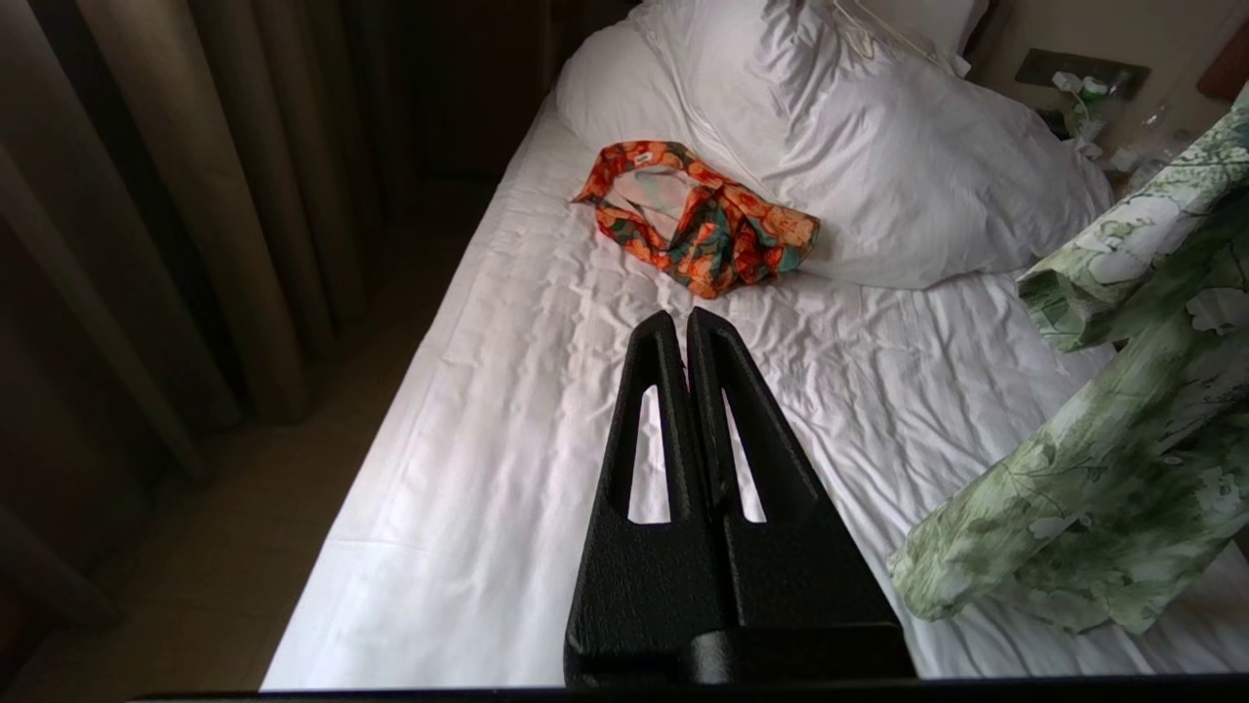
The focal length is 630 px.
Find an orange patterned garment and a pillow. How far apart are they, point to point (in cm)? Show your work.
Orange patterned garment: pixel (678, 213), depth ≈ 111.4 cm
Pillow: pixel (943, 186), depth ≈ 108.2 cm
Gap in the image plane ≈ 46.0 cm
Depth gap = 111.4 - 108.2 = 3.2 cm
Straight-line distance = √(gap in the image plane² + depth gap²) = √(46.0² + 3.2²) = 46.1 cm
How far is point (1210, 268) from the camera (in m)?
0.33
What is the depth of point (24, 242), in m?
0.64
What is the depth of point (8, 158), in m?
0.62
